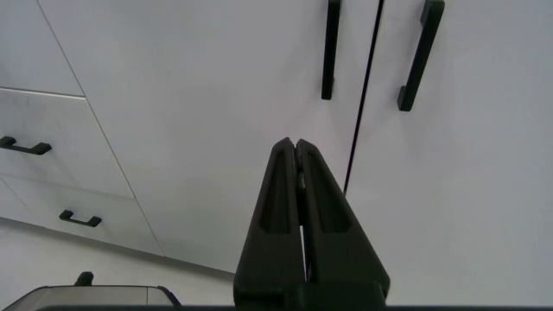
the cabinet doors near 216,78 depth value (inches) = 12.8
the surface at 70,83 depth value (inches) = 15.5
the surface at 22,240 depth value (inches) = 33.1
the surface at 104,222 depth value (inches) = 25.7
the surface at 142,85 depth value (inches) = 14.2
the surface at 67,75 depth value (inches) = 15.2
